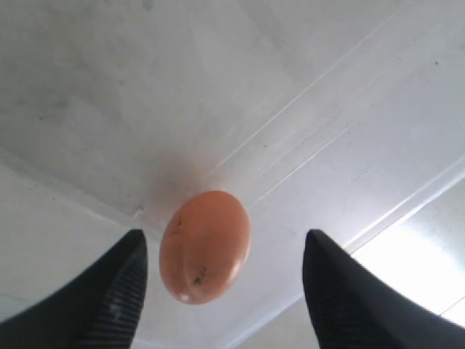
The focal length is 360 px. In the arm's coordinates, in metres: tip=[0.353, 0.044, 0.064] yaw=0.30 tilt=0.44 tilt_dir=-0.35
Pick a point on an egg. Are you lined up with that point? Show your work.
Egg: at (206, 246)
Going straight down, the gripper lands at: (180, 148)
Offset right in the image ≈ 0.001 m
Offset up in the image ≈ -0.028 m
Image right, in the arm's axes = (cos(yaw), sin(yaw)) = (cos(0.30), sin(0.30)) = (0.955, 0.296)
Image up, in the arm's axes = (-sin(yaw), cos(yaw)) = (-0.296, 0.955)
Move = offset right × image right + offset up × image up = 0.001 × (0.955, 0.296) + (-0.028) × (-0.296, 0.955) = (0.009, -0.026) m
Target = tip + move = (0.353, 0.044) + (0.009, -0.026) = (0.362, 0.018) m
Length of the move = √(0.009² + (-0.026)²) = 0.028 m
Lined up (within 0.02 m)? 0.028 ≥ 0.02, so no
